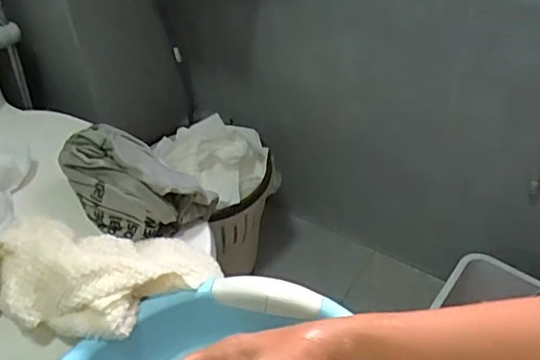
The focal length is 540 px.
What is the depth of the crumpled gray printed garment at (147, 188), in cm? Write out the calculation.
Endpoints: (66, 139), (189, 225)
Actual size ≈ 17.8 cm
Apparent size = √((189 - 66)² + (225 - 139)²) = 150 px
Distance = focal length × actual size / apparent size = 540 × 17.8 / 150 = 64.1 cm
